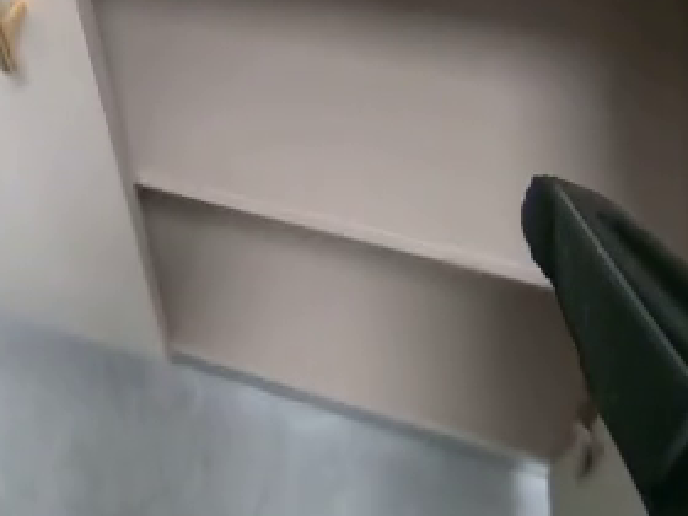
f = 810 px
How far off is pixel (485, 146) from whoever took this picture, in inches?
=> Roughly 23.1 inches
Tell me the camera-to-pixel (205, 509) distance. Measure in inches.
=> Roughly 34.4 inches
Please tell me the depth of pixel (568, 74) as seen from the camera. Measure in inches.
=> Roughly 24.6 inches
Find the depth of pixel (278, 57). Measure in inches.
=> Roughly 23.7 inches
